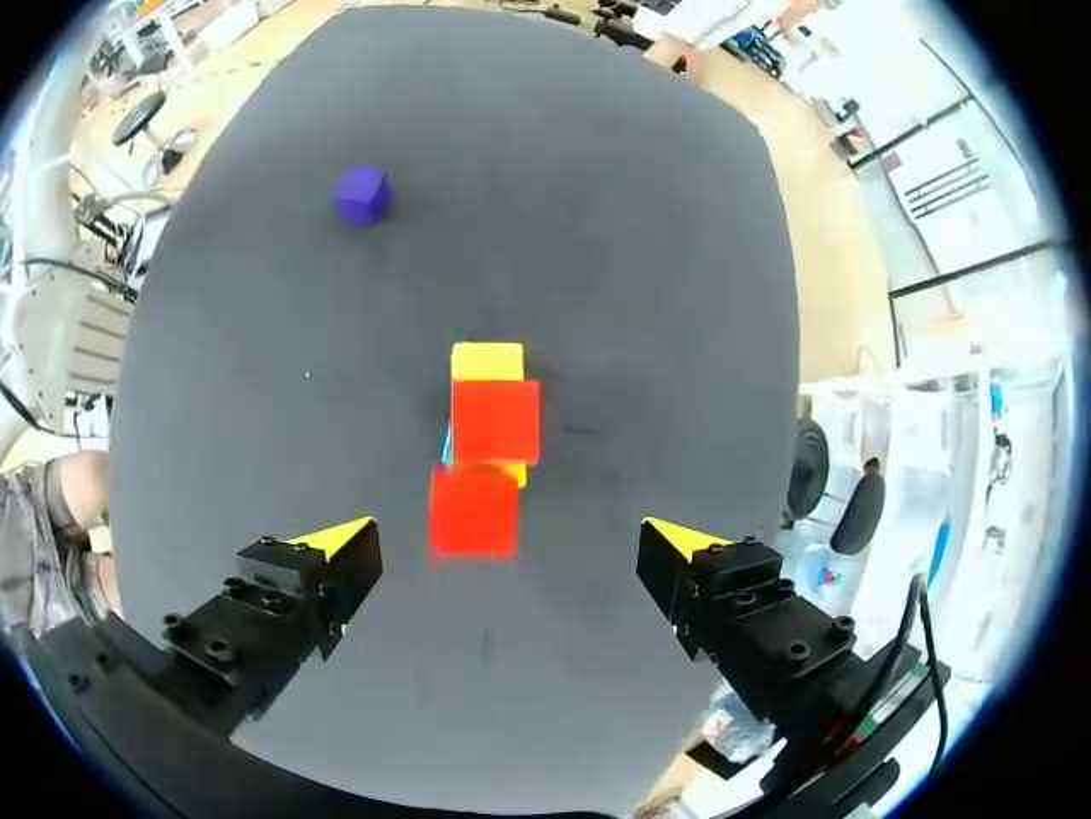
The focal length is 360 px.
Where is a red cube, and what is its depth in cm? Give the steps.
Location: (495, 413)
Edges: (452, 423), (537, 423)
Span in pixels = 537 - 452 = 85 px
True span ≈ 2.9 cm
Distance from the camera = focal length · true span / span in pixels = 360 · 2.9 / 85 = 12.3 cm
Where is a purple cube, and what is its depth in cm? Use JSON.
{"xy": [362, 195], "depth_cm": 20.3}
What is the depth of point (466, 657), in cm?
22.3
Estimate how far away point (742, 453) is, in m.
0.283
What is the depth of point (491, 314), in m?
0.245
